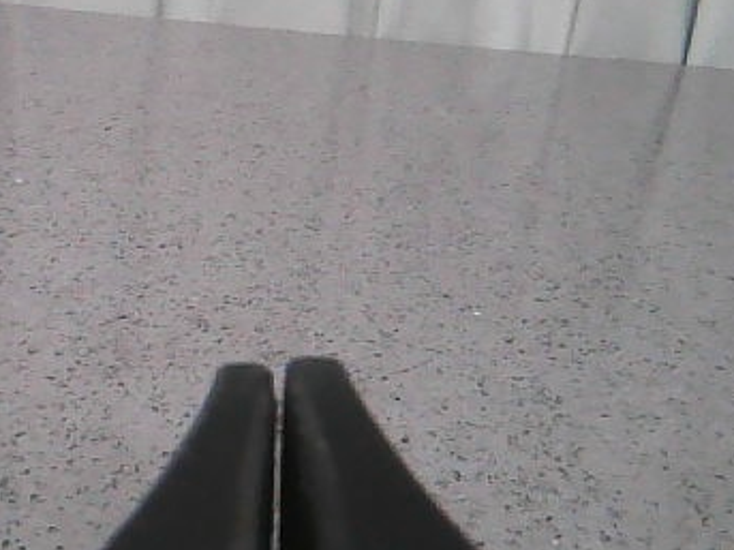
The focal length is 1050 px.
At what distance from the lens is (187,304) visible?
0.374 m

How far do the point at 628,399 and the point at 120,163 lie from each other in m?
0.250

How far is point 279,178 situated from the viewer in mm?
493

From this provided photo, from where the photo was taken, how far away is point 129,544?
0.081 m

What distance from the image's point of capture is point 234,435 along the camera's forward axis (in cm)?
9.8

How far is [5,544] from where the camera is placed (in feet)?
0.856

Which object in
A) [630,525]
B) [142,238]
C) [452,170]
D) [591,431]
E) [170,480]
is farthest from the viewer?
[452,170]

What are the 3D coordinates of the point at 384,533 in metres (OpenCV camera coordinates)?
(0.001, 0.020, 0.084)

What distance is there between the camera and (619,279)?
0.445m

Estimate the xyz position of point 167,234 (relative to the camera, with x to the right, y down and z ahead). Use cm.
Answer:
(-8.1, -1.6, 42.4)

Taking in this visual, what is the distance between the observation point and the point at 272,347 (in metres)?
0.358

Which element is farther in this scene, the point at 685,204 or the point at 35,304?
the point at 685,204

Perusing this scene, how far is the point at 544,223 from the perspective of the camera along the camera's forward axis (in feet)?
1.598

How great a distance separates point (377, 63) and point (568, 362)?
1.175 feet

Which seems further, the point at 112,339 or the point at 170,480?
the point at 112,339

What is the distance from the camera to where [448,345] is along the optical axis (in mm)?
377

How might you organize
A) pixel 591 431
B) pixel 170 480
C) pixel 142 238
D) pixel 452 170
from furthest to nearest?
pixel 452 170, pixel 142 238, pixel 591 431, pixel 170 480

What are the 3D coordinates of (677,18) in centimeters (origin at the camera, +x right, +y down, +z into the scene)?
(22.5, -18.8, 78.1)

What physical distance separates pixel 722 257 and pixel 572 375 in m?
0.141

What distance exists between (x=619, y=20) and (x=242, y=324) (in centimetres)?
50.3

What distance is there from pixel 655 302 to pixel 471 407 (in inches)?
4.78

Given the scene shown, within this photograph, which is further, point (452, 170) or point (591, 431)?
point (452, 170)

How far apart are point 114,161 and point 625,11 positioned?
1.440ft
